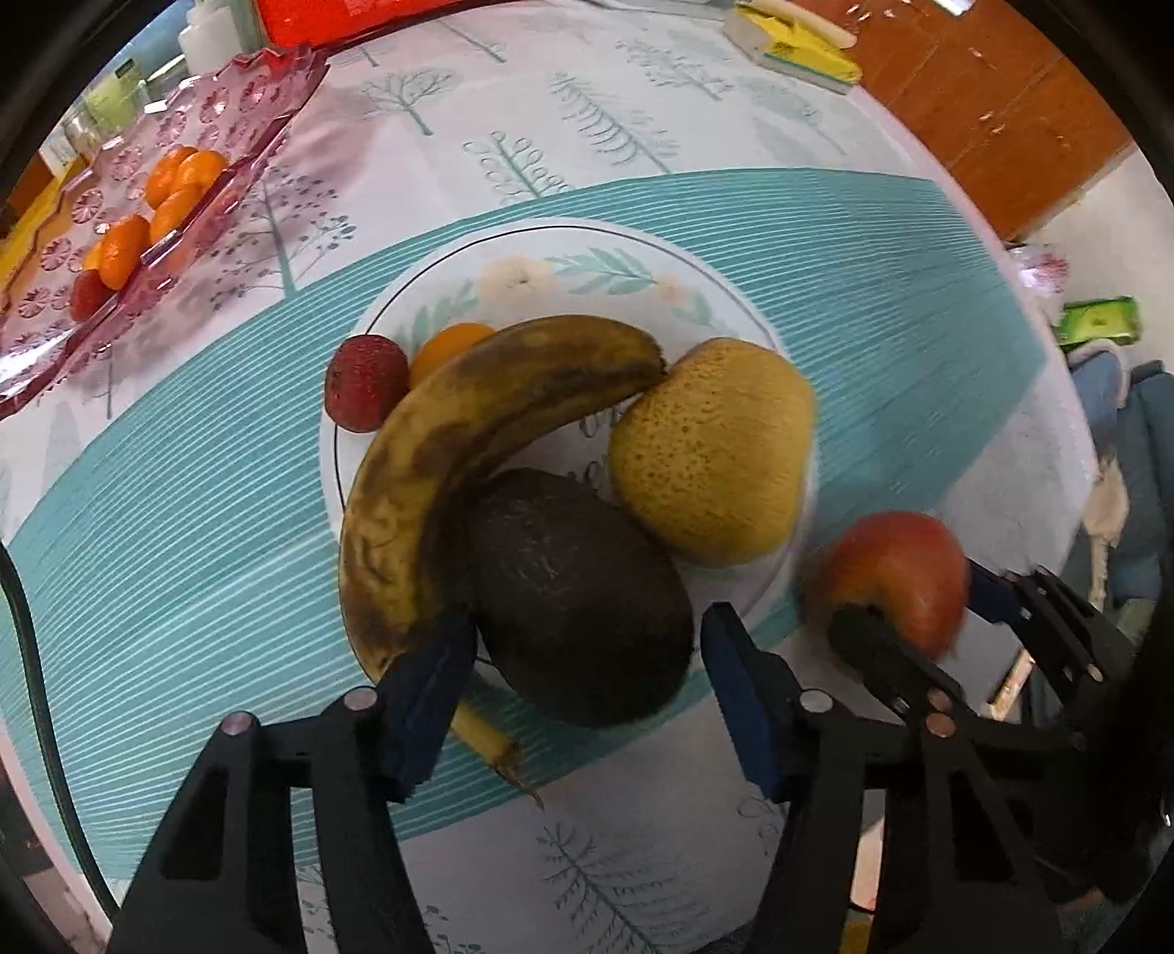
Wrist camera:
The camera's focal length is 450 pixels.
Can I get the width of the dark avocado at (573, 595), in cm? 5.4 cm
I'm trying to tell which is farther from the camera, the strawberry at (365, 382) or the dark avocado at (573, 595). The strawberry
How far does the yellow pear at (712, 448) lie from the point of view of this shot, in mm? 105 mm
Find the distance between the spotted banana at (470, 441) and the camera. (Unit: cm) 11.7 cm
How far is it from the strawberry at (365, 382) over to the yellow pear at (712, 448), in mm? 108 mm
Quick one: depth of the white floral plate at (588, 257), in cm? 18.4 cm
